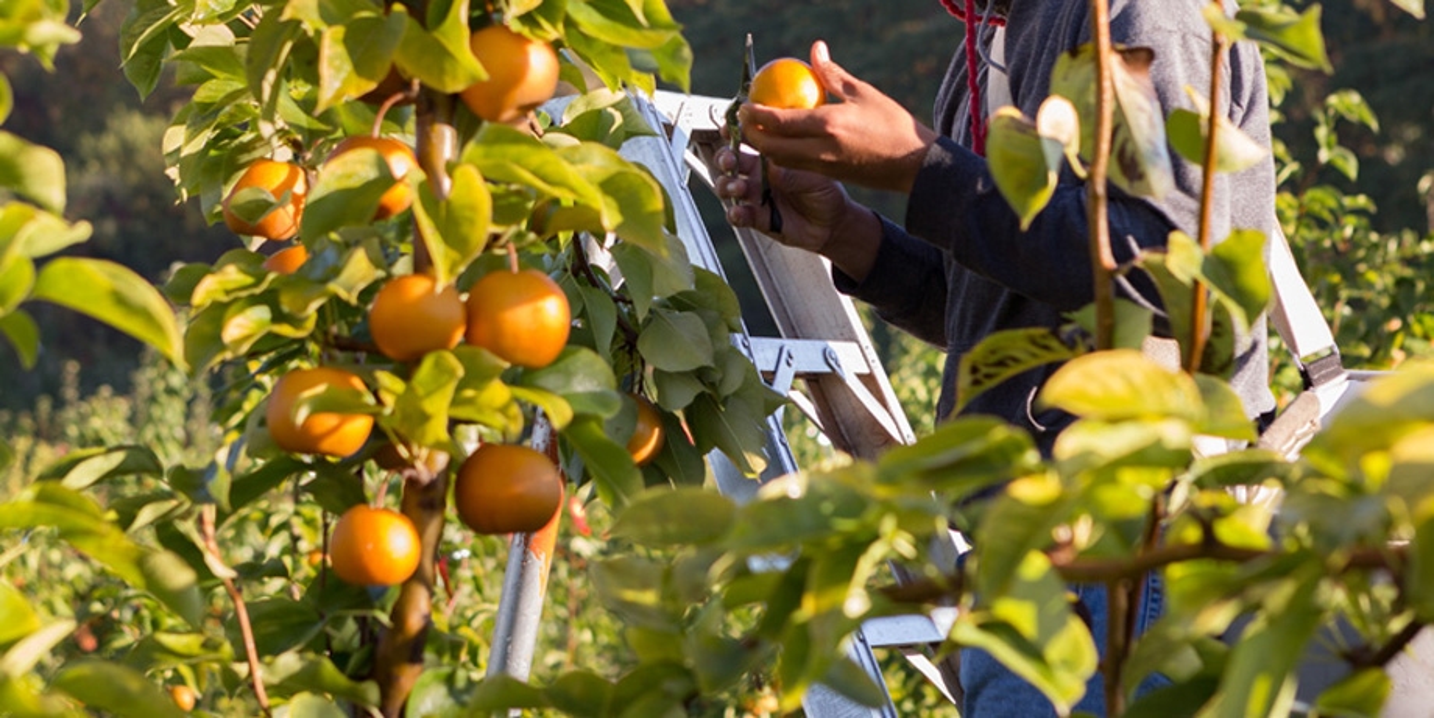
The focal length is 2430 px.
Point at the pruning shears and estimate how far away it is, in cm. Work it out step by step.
Location: (738, 134)
Edges: (747, 33), (773, 232)
Size in the image = √((773 − 747)² + (232 − 33)²) = 201 px
Actual size ≈ 19.9 cm
Distance from the camera = focal length × actual size / size in the image = 2430 × 19.9 / 201 = 240.6 cm
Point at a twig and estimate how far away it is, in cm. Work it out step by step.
Location: (237, 605)
Edges: (203, 508), (268, 714)
Size in the image = √((268 − 203)² + (714 − 508)²) = 216 px
Actual size ≈ 14.6 cm
Distance from the camera = focal length × actual size / size in the image = 2430 × 14.6 / 216 = 164.2 cm
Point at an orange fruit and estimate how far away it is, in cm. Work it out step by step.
Location: (317, 422)
Edges: (270, 396), (367, 436)
Size in the image = √((367 − 270)² + (436 − 396)²) = 105 px
Actual size ≈ 6.9 cm
Distance from the camera = focal length × actual size / size in the image = 2430 × 6.9 / 105 = 159.7 cm
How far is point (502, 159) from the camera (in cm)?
162.7
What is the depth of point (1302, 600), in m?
1.24
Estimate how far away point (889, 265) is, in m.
2.71
